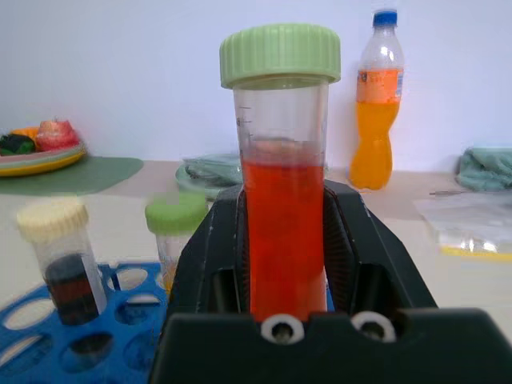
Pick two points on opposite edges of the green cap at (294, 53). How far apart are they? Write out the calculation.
Real size ≈ 2.9 cm
Opposite edges: (220, 58), (339, 51)
Size in the image = √((339 − 220)² + (58 − 51)²) = 119 px
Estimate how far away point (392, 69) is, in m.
0.428
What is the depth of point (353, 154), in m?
0.551
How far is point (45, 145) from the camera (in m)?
0.641
